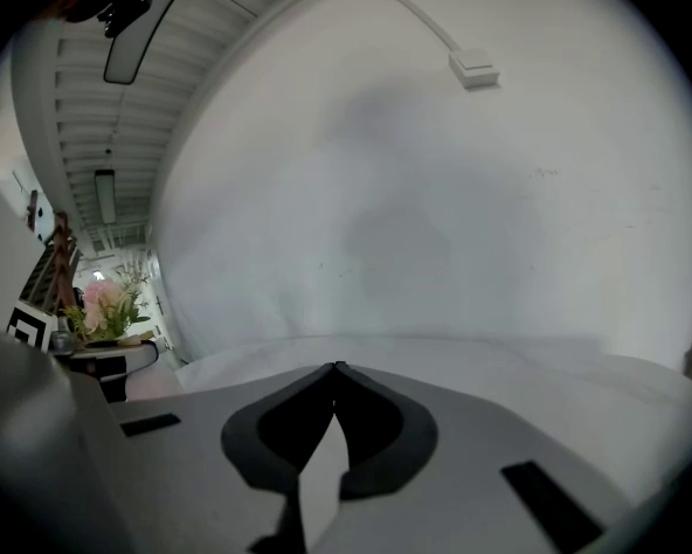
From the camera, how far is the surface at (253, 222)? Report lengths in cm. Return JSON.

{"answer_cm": 56.9}

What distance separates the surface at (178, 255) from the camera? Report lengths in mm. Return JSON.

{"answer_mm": 1065}

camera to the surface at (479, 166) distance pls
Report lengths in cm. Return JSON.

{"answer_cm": 26.4}

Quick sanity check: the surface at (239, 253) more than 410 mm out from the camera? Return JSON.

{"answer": true}

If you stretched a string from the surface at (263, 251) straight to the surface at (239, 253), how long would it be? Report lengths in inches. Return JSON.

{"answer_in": 6.5}

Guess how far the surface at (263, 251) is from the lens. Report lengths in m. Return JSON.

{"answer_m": 0.576}

